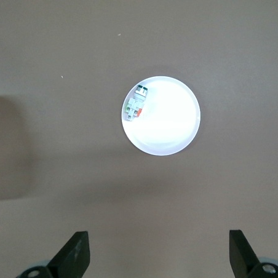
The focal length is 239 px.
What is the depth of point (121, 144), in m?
0.584
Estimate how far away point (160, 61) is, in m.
0.557
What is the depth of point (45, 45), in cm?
55.0
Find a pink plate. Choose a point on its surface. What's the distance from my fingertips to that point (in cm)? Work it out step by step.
Where the fingertips would meet: pixel (159, 235), depth ~ 16.4 cm
Pink plate: pixel (173, 132), depth ~ 57.8 cm
Forward = object depth - fingertip depth = 57.8 - 16.4 = 41.4 cm
Right of the fingertips ~ 0.8 cm
Down from the fingertips ~ -9.9 cm
Distance = sqrt(forward**2 + right**2 + down**2) = sqrt(41.4**2 + 0.8**2 + (-9.9)**2) = 42.6 cm
